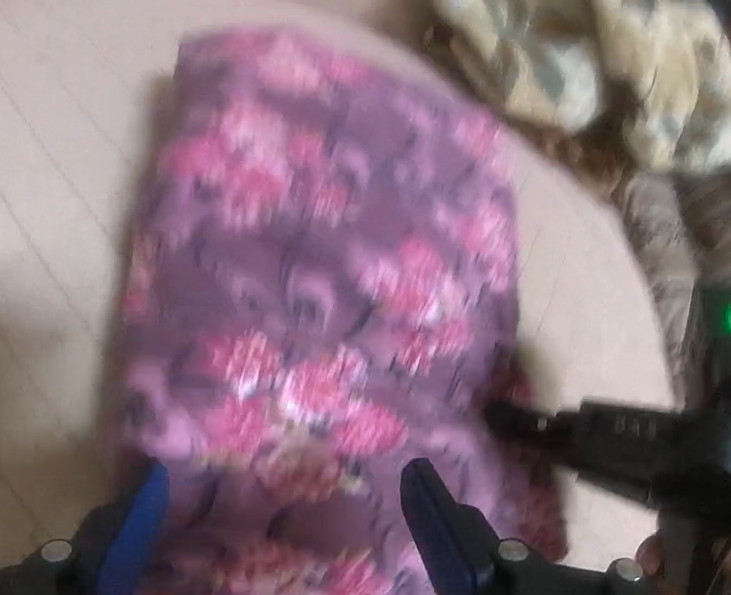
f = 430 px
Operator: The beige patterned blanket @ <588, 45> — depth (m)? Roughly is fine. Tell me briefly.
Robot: The camera is separated from the beige patterned blanket @ <588, 45> by 0.37 m.
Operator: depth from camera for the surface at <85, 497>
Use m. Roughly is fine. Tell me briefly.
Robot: The distance from the camera to the surface at <85, 497> is 0.11 m.
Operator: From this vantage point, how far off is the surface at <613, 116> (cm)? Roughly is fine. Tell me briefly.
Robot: The range from the camera to the surface at <613, 116> is 41 cm.
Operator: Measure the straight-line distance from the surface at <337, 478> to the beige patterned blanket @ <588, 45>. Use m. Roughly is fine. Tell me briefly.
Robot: The Euclidean distance from the surface at <337, 478> to the beige patterned blanket @ <588, 45> measures 0.49 m.
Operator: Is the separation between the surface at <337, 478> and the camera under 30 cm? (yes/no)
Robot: yes
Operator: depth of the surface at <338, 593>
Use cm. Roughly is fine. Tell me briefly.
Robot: The depth of the surface at <338, 593> is 11 cm.
